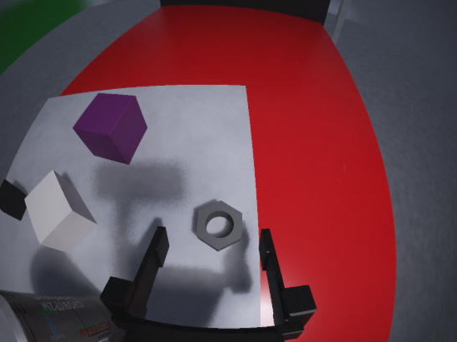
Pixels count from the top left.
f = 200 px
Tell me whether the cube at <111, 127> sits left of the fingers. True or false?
true

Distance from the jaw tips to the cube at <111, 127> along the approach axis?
5.7 cm

